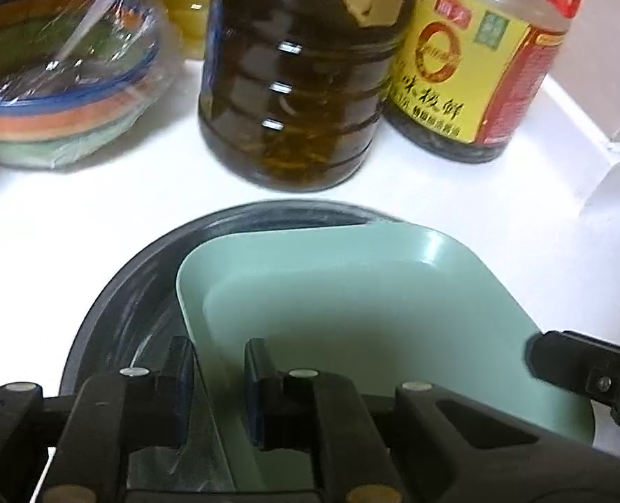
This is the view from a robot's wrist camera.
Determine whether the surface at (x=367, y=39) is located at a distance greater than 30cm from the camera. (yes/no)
No.
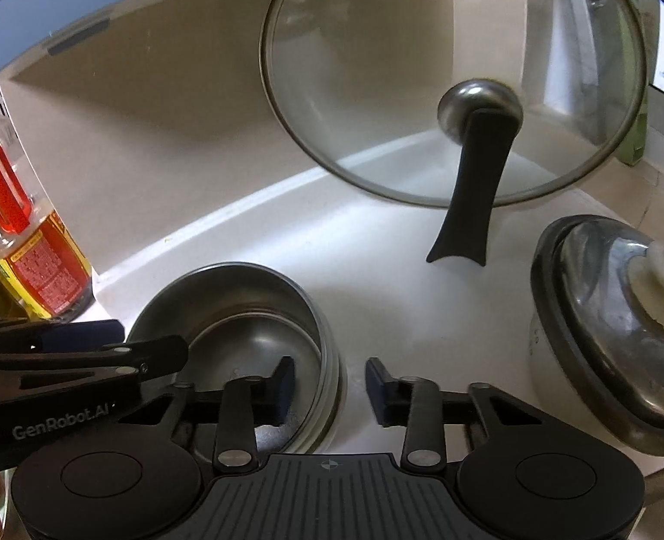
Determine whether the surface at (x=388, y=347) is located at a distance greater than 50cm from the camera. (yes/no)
No.
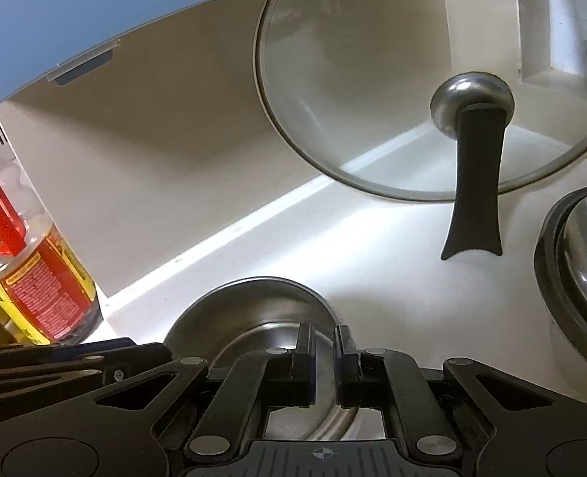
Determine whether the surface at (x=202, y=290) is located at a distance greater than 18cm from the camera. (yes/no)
Yes.
